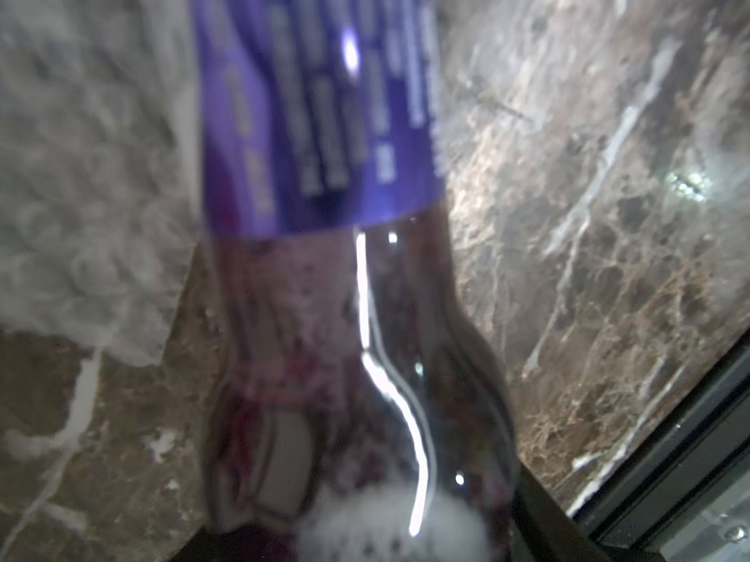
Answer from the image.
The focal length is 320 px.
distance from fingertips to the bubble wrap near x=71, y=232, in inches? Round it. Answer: 4 inches
